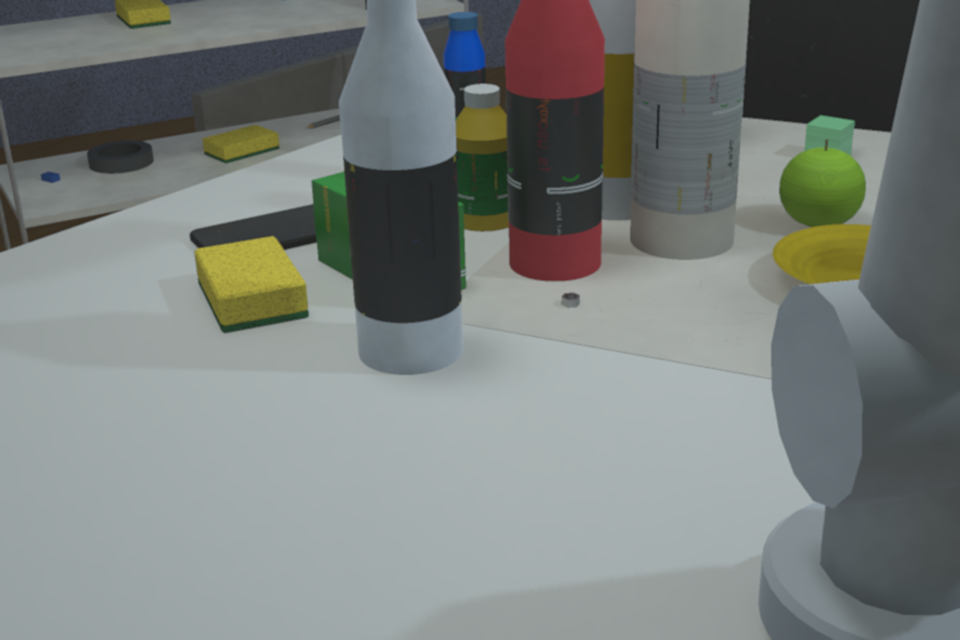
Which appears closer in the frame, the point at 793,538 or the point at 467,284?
the point at 793,538

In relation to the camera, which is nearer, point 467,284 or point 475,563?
point 475,563

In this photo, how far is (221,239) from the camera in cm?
110.2

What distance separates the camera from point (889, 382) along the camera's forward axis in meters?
0.526

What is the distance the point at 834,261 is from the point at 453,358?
1.118 feet

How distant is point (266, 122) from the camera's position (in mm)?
2445

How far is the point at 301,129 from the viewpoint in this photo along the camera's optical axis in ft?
7.870

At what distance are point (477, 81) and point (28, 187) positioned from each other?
112.0cm

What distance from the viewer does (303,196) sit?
47.90 inches

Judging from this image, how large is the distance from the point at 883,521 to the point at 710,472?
196mm

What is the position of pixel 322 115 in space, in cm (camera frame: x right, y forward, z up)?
(-30.5, 247.7, 39.6)

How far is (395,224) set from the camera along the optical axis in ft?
2.755

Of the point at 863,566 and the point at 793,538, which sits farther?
the point at 793,538

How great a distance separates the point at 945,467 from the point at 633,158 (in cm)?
55.4

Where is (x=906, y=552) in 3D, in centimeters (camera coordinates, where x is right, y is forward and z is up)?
(19.3, 57.8, -10.5)

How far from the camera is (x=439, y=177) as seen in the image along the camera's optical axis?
0.837m

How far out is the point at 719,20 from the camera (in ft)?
3.185
